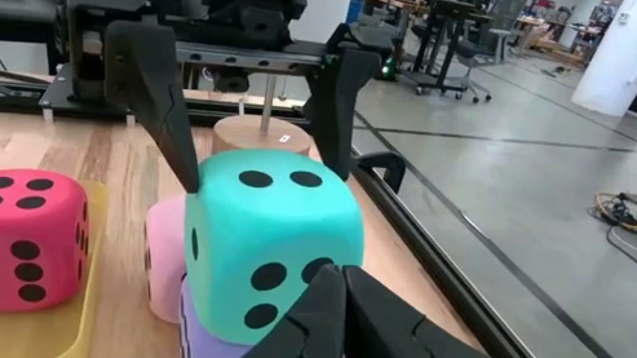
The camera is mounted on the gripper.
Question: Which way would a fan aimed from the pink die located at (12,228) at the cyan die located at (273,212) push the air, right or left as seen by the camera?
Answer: right

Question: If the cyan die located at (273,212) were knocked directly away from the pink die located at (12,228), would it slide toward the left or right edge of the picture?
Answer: right

